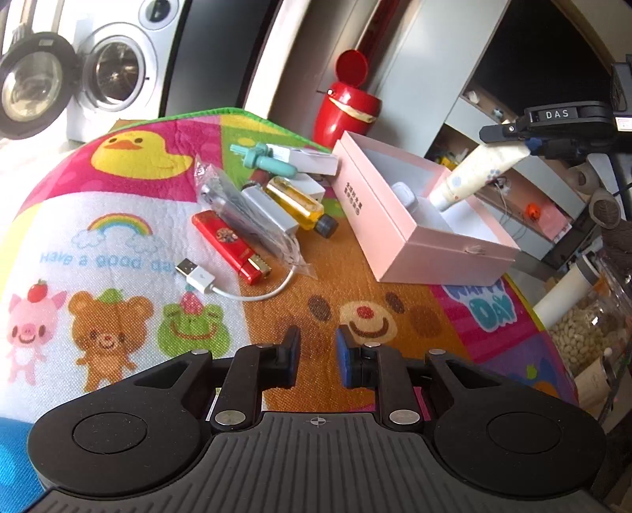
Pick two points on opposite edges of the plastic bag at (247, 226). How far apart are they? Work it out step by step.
True span ≈ 2.5 cm
Edge pixels: (240, 234), (260, 212)
Span in pixels = √((260 - 240)² + (234 - 212)²) = 30 px
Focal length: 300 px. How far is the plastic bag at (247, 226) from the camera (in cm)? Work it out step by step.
Depth = focal length · true span / span in pixels = 300 · 2.5 / 30 = 25.0 cm
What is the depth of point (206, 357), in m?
0.09
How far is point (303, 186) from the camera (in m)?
0.30
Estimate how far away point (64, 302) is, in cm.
13.4
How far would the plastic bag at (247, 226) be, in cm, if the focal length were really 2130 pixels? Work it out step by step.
Depth = focal length · true span / span in pixels = 2130 · 2.5 / 30 = 177.5 cm
